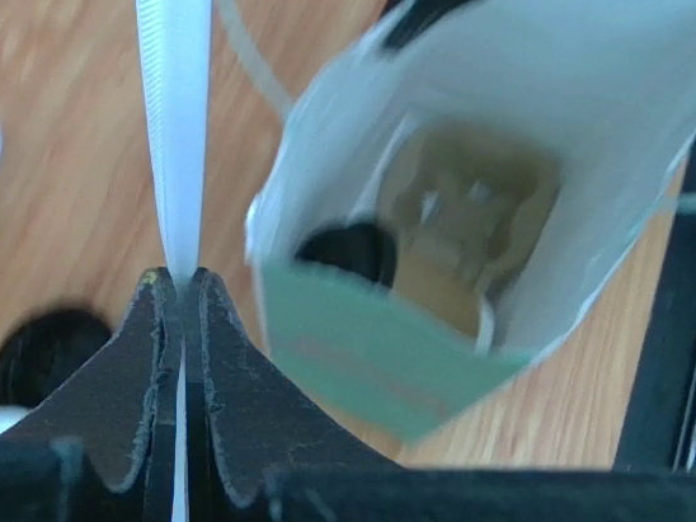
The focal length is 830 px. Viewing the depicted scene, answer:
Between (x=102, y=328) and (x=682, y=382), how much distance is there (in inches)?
14.94

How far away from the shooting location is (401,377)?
439 millimetres

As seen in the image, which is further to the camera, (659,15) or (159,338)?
(659,15)

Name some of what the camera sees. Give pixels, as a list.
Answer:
- straw [175,14]

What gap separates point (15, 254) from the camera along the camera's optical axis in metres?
0.603

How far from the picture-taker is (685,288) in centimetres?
61.8

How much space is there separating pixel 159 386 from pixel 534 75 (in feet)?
1.367

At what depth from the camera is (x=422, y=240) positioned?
0.563 meters

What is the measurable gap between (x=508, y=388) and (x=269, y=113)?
0.270 meters

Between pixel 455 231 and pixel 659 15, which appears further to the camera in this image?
pixel 455 231

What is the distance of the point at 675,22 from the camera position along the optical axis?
396 mm

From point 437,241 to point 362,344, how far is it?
0.546 feet

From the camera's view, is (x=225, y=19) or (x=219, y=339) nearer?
(x=219, y=339)

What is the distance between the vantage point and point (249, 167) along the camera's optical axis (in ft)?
2.093

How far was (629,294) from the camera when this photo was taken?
24.10 inches

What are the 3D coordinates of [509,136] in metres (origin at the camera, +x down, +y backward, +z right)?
(-0.079, -0.542, 0.098)

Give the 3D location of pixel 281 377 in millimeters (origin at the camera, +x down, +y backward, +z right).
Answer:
(14, -99, -8)

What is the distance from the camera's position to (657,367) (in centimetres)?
59.7
